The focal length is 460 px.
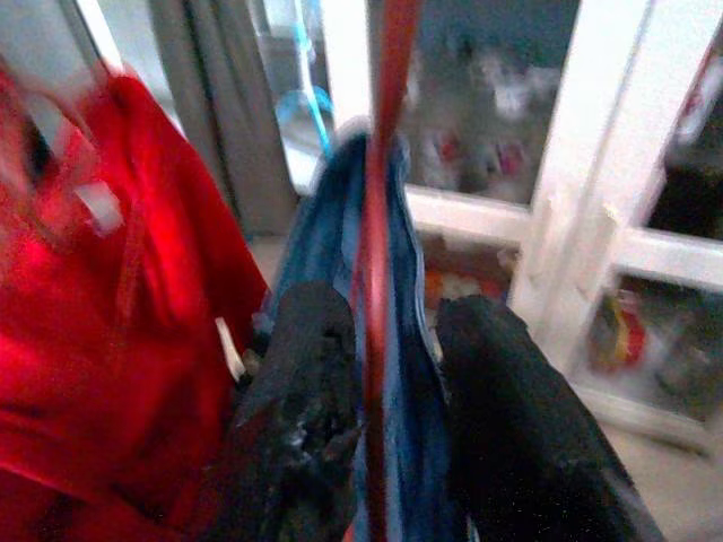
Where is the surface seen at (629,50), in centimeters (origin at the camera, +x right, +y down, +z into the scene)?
(27.1, -21.8, 46.4)

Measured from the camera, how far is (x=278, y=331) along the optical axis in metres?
0.078

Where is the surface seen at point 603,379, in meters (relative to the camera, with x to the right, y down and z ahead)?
(0.472, 0.223, 0.896)

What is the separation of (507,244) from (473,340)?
0.670 metres

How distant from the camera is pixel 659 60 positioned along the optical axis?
1.514 ft

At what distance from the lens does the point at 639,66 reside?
18.52 inches

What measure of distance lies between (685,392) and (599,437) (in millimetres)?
1005

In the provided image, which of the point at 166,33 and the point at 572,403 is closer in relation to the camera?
the point at 572,403

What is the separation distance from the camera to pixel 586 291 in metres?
0.692

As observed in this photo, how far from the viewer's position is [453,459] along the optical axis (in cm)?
7.7

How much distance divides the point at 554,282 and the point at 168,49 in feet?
2.814

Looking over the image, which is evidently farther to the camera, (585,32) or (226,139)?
(226,139)

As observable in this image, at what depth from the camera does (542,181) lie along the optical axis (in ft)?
1.990

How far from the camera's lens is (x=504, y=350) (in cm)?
7.5

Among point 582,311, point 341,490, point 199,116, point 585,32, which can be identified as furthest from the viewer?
point 199,116

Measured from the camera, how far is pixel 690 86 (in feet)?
1.542

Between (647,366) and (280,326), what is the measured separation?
3.316 feet

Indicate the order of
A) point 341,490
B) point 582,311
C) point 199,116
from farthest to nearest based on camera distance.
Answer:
point 199,116 → point 582,311 → point 341,490

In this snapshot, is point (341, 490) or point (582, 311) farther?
point (582, 311)

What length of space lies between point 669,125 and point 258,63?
0.737 metres

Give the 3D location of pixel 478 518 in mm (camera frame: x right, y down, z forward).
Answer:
(18, 38, 69)

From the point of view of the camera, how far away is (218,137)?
107.8 centimetres

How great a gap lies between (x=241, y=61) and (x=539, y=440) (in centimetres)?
100.2
